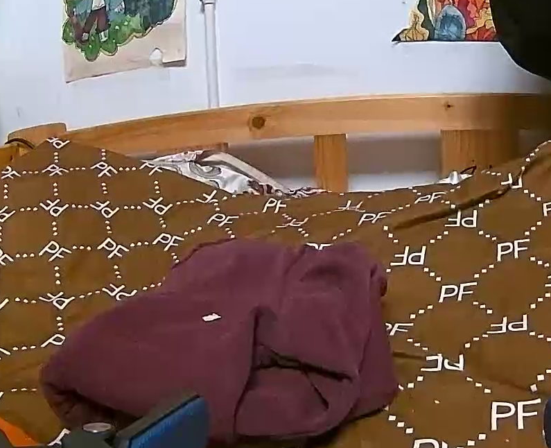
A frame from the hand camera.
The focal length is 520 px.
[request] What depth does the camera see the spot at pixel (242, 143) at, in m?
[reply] 0.805
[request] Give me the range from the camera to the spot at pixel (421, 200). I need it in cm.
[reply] 57.1
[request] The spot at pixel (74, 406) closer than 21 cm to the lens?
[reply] no
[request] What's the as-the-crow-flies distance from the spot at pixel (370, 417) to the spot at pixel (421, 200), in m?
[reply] 0.314
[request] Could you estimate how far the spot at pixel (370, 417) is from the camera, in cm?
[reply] 31.7
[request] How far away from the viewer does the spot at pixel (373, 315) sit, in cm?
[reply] 34.9
